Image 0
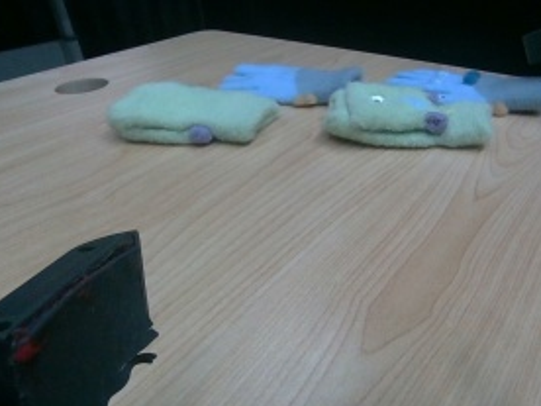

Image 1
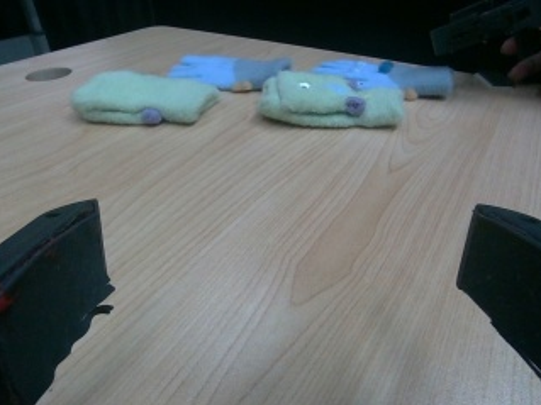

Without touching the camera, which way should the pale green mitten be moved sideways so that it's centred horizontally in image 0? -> right
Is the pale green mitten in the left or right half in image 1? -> left
